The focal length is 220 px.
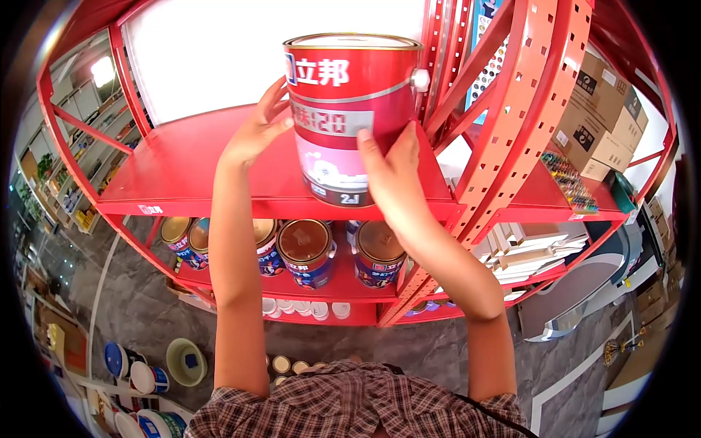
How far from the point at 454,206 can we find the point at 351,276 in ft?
1.904

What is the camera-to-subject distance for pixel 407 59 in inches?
8.28

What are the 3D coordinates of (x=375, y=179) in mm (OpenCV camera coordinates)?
(25, -30, 214)

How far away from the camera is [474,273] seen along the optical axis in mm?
238

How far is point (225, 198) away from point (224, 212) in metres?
0.021

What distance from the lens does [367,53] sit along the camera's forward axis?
20.4 centimetres

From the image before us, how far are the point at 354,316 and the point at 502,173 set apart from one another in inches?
51.41

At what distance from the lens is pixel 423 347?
4.342 ft

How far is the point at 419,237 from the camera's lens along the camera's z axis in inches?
8.54

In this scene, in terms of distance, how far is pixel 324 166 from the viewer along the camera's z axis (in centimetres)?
29.4

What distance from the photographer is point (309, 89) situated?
0.776 feet

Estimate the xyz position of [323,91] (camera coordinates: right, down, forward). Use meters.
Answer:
(-0.031, -0.141, 0.238)

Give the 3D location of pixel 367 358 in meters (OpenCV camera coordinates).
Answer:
(0.112, 0.943, 1.207)

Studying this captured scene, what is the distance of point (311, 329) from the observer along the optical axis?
1351 mm

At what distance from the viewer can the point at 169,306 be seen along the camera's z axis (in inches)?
54.31
